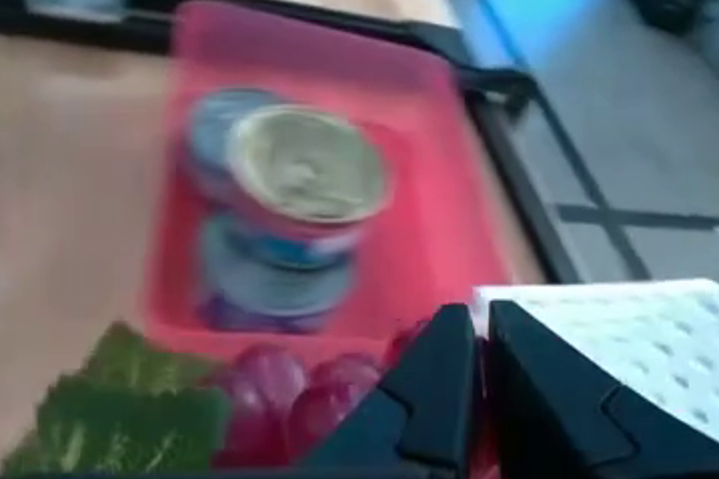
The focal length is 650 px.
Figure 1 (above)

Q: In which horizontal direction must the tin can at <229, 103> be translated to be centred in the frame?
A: right
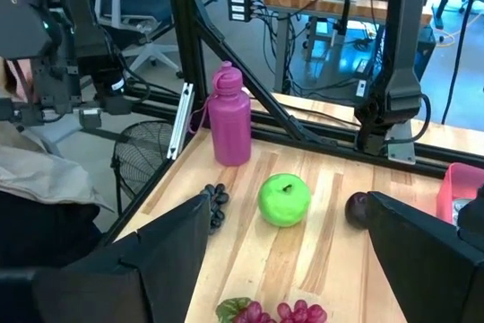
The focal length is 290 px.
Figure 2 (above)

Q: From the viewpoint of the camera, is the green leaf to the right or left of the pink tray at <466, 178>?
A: left
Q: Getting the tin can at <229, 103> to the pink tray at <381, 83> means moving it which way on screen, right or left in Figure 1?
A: right
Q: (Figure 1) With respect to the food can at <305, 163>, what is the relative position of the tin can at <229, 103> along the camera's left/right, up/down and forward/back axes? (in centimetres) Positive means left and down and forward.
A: (6.4, -4.6, 7.8)
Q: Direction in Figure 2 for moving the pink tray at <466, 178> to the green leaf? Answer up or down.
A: down
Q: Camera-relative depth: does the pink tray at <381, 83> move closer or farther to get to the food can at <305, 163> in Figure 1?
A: closer
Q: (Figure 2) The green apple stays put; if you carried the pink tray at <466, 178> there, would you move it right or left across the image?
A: left
